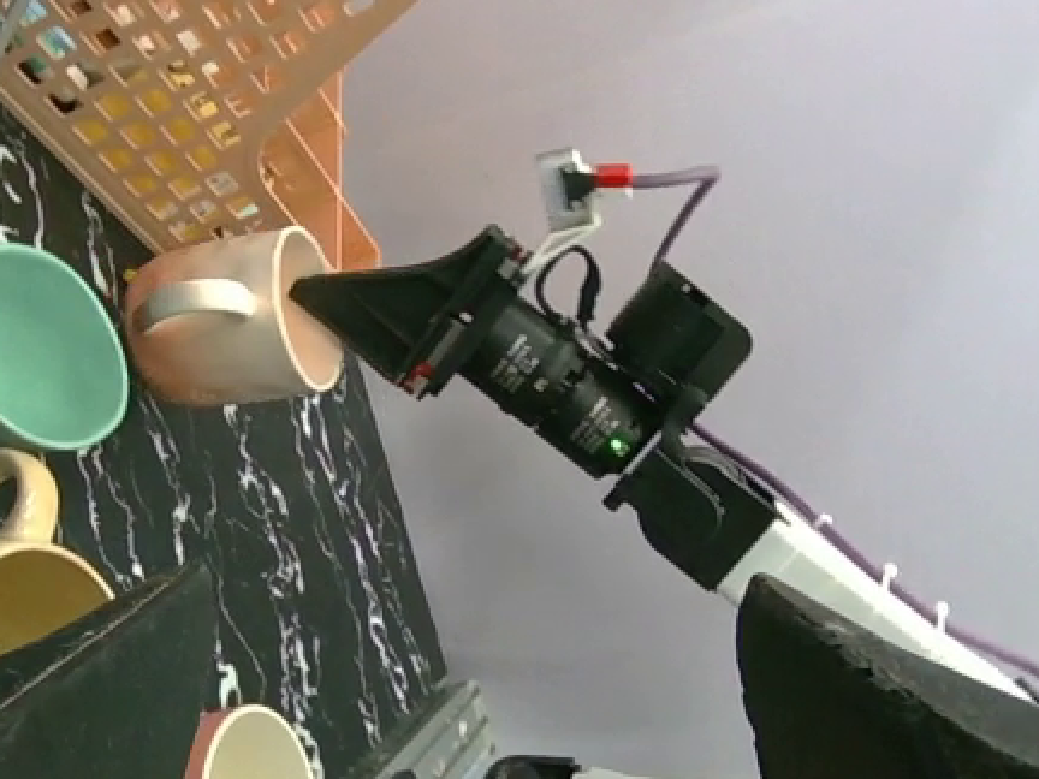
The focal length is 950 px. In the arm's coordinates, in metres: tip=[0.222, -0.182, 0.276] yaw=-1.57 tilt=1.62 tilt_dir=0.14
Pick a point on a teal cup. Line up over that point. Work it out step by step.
Teal cup: at (8, 359)
Spot straight below the gripper: left of the picture
Error right in the picture ~ 0.044 m
Error up in the picture ~ 0.238 m
Picture right, in the arm's axes = (cos(yaw), sin(yaw)) = (cos(-1.57), sin(-1.57)) = (0.001, -1.000)
Picture up, in the arm's axes = (-sin(yaw), cos(yaw)) = (1.000, 0.001)
Move = error right * picture right + error up * picture up = 0.044 * (0.001, -1.000) + 0.238 * (1.000, 0.001) = (0.238, -0.044) m
Goal = tip + move = (0.222, -0.182) + (0.238, -0.044) = (0.460, -0.226) m
Distance to move = sqrt(0.238**2 + (-0.044)**2) = 0.242 m
Lined up already (within 0.02 m)? 0.242 >= 0.02, so no
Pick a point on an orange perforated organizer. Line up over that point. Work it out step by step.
Orange perforated organizer: at (200, 13)
Spot straight below the gripper: left of the picture
Error right in the picture ~ -0.026 m (measured in the arm's xy plane; from this camera angle, the point appears right of the landing spot)
Error up in the picture ~ 0.384 m
Picture right, in the arm's axes = (cos(yaw), sin(yaw)) = (cos(-1.57), sin(-1.57)) = (0.001, -1.000)
Picture up, in the arm's axes = (-sin(yaw), cos(yaw)) = (1.000, 0.001)
Move = error right * picture right + error up * picture up = -0.026 * (0.001, -1.000) + 0.384 * (1.000, 0.001) = (0.384, 0.026) m
Goal = tip + move = (0.222, -0.182) + (0.384, 0.026) = (0.606, -0.156) m
Distance to move = sqrt(0.384**2 + 0.026**2) = 0.385 m
Lined up already (within 0.02 m)? 0.385 >= 0.02, so no
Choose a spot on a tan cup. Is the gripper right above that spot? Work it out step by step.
Tan cup: at (217, 330)
Spot straight below the gripper: left of the picture
Error right in the picture ~ 0.092 m
Error up in the picture ~ 0.295 m
Picture right, in the arm's axes = (cos(yaw), sin(yaw)) = (cos(-1.57), sin(-1.57)) = (0.001, -1.000)
Picture up, in the arm's axes = (-sin(yaw), cos(yaw)) = (1.000, 0.001)
Move = error right * picture right + error up * picture up = 0.092 * (0.001, -1.000) + 0.295 * (1.000, 0.001) = (0.295, -0.092) m
Goal = tip + move = (0.222, -0.182) + (0.295, -0.092) = (0.517, -0.274) m
Distance to move = sqrt(0.295**2 + (-0.092)**2) = 0.309 m
Lined up (within 0.02 m)? 0.309 >= 0.02, so no
